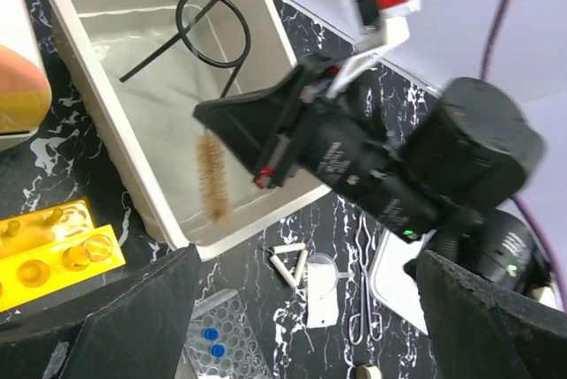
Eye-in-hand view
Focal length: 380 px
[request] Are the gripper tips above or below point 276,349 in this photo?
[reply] Above
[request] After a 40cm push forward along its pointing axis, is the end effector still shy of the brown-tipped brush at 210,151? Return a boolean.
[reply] False
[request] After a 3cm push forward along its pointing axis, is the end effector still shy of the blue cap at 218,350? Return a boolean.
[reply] True
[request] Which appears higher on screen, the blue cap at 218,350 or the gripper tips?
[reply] The gripper tips
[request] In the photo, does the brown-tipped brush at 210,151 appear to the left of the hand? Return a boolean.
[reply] True
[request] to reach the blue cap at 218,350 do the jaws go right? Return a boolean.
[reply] False
